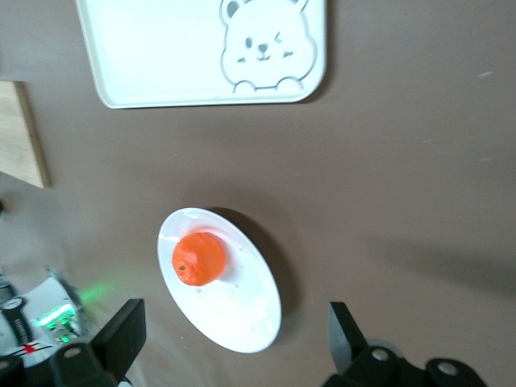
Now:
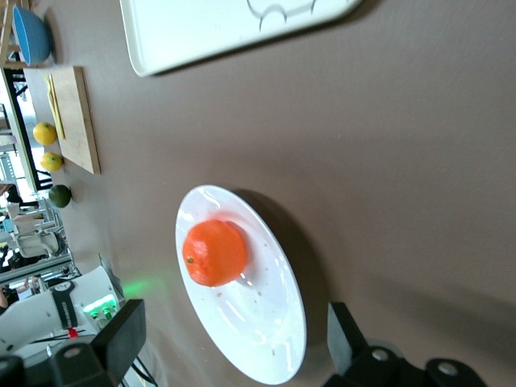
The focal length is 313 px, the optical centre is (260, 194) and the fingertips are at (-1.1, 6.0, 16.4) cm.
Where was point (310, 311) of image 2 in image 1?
[282, 293]
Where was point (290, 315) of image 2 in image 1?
[267, 299]
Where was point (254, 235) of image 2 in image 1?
[231, 242]
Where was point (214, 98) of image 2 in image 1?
[189, 136]
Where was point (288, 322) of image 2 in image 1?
[264, 305]
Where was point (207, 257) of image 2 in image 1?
[197, 264]
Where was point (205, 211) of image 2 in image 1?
[187, 226]
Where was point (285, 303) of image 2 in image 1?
[262, 291]
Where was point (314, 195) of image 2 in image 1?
[280, 212]
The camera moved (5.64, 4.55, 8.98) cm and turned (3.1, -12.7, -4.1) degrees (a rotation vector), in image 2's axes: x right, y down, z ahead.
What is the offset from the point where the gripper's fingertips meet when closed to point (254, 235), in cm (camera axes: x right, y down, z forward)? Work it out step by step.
In image 1: (231, 242)
Lens distortion: small
Corrected for the turn = (231, 242) rotated by (-3.1, 12.7, 4.1) degrees = (297, 260)
Parallax in x = 297 - 254 = 43 px
Pixels from centre = 297 - 260 = 37 px
Depth = (focal length × move right - pixels from centre × move ahead) / parallax = (313 × 5.64 - 37 × 8.98) / 43 = (1765.32 - 332.26) / 43 = 1433.06 / 43 = 33.3 cm
Right of the camera = (x - centre x) × depth / focal length = (254 - 260) × 33.3 / 313 = -0.6 cm
Down from the camera = (y - centre y) × depth / focal length = (235 - 194) × 33.3 / 313 = 4.4 cm
From the fingertips = (right, down, depth) - fingertips = (-0.6, 4.4, 33.3) - (-1.1, 6.0, 16.4) = (0.5, -1.6, 16.9) cm
Would closing now pinch that exact spot? no
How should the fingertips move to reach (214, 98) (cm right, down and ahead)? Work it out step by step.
In image 1: (189, 136)
Lens distortion: small
Corrected for the turn = (189, 136) rotated by (-3.1, 12.7, 4.1) degrees = (263, 152)
Parallax in y = 152 - 98 = 54 px
Pixels from centre = 152 - 194 = -42 px
Depth = (focal length × move down - pixels from centre × move ahead) / parallax = (313 × 4.55 - (-42) × 8.98) / 54 = (1424.15 - (-377.16)) / 54 = 1801.31 / 54 = 33.4 cm
Right of the camera = (x - centre x) × depth / focal length = (214 - 260) × 33.4 / 313 = -4.9 cm
Down from the camera = (y - centre y) × depth / focal length = (98 - 194) × 33.4 / 313 = -10.2 cm
From the fingertips = (right, down, depth) - fingertips = (-4.9, -10.2, 33.4) - (-1.1, 6.0, 16.4) = (-3.8, -16.2, 17.0) cm
Would closing now pinch that exact spot? no
